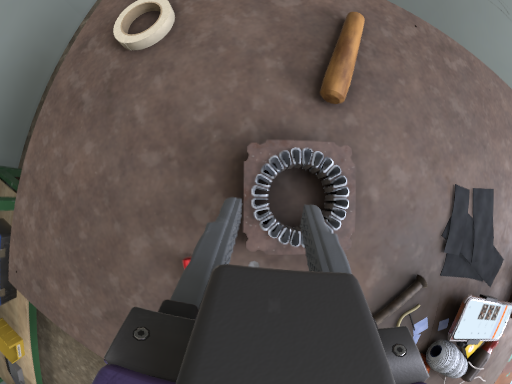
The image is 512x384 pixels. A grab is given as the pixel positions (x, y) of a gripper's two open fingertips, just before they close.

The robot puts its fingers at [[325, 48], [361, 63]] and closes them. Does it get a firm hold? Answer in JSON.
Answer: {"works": true}

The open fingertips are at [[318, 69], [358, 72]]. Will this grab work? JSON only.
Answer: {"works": true}

